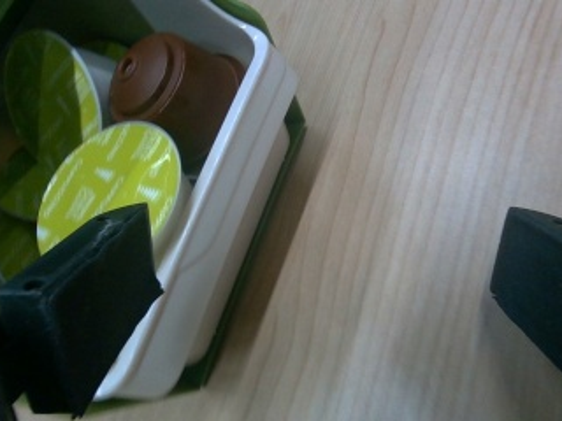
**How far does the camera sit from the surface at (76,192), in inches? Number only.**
4.9

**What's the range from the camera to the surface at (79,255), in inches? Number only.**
2.7

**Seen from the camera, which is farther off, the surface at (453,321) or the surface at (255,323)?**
surface at (255,323)

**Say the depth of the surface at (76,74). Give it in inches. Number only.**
5.4

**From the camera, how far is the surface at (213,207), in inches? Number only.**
4.9

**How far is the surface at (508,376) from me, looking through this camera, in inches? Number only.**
4.0

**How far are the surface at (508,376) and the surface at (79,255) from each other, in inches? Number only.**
4.3

